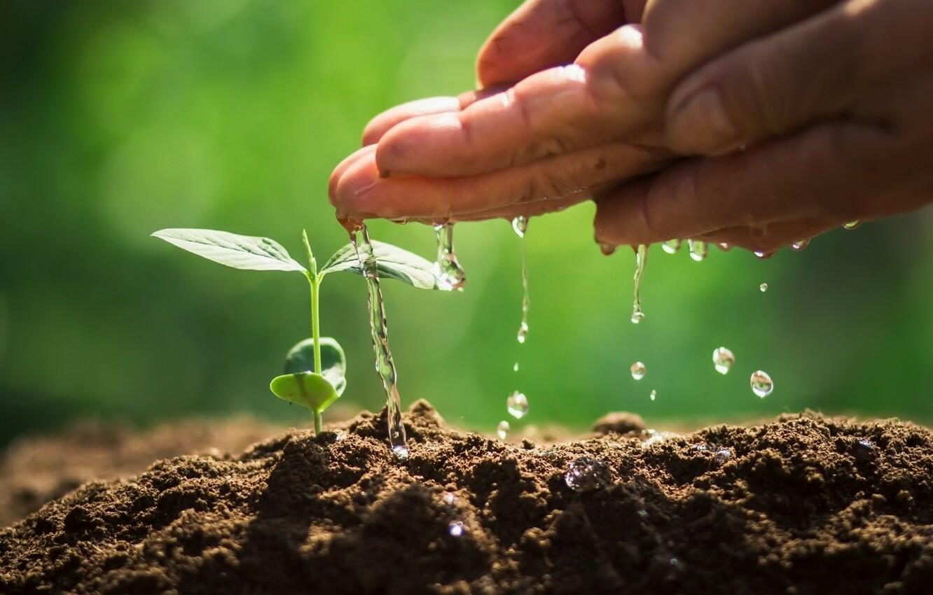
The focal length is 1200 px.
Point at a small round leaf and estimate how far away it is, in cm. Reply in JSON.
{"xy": [305, 390], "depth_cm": 29.4}
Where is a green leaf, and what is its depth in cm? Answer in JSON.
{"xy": [230, 248], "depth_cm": 29.3}
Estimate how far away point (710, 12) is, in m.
0.268
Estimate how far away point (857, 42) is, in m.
0.250
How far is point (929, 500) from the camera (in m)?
0.273
